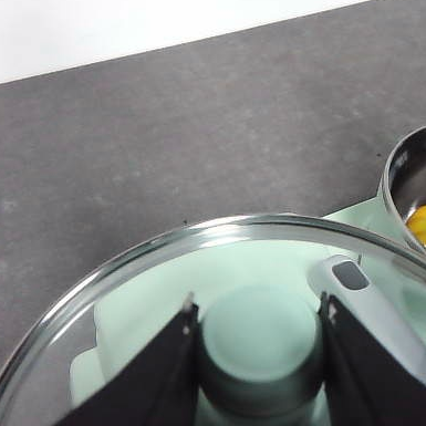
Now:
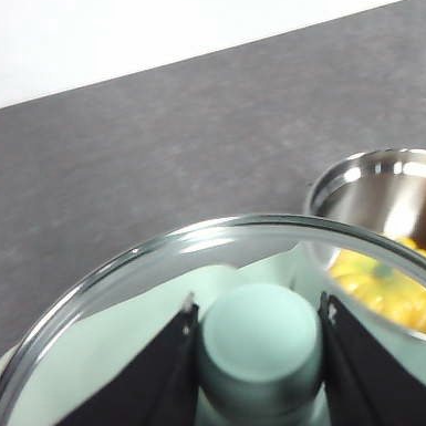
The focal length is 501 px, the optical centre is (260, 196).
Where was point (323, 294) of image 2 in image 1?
moved
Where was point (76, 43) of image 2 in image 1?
[158, 5]
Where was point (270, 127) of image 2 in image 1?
[341, 97]
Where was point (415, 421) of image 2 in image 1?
on the gripper
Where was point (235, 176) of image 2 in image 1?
[305, 142]
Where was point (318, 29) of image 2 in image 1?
[392, 1]
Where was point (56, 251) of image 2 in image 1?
[137, 201]
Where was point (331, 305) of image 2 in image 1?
on the gripper
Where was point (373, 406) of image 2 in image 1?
on the gripper
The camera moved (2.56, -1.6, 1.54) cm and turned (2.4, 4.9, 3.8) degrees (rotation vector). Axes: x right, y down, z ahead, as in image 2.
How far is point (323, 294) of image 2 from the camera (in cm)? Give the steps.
Match in image 1: it moved, so can't triangulate
Depth by eye ≈ 17.6 cm
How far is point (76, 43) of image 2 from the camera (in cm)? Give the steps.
Match in image 1: (158, 5)
Lens distortion: small
Corrected for the turn = (158, 5) rotated by (-2.4, -4.9, -3.8) degrees = (102, 33)
Shift in x = 102 - 76 = 26 px
Pixels from centre = 102 - 260 = -158 px
Depth = (focal length · move right - pixels from centre · move ahead) / shift = (501 · 2.56 - (-158) · 1.54) / 26 = (1282.56 - (-243.32)) / 26 = 1525.88 / 26 = 58.7 cm
